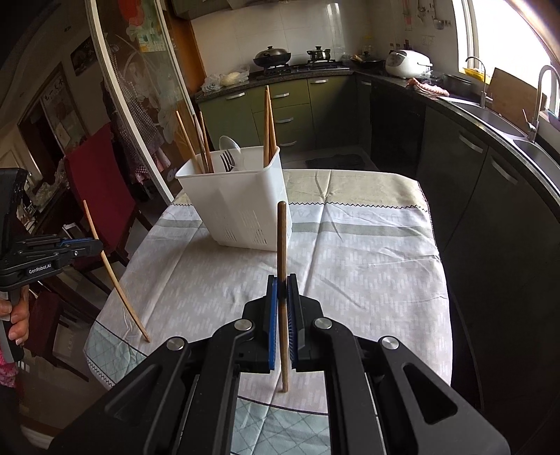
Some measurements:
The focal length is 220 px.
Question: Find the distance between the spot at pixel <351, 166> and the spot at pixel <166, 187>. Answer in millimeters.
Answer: 1386mm or so.

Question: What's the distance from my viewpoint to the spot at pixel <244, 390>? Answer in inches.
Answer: About 8.3in from the camera.

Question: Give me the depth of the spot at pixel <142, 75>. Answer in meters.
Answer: About 0.722m.

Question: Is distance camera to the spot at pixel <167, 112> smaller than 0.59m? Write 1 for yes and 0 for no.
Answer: 0

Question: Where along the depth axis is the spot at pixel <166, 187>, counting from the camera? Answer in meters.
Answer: 0.953m or so.

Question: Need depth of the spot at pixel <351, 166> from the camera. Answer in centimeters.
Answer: That's 164.9cm.

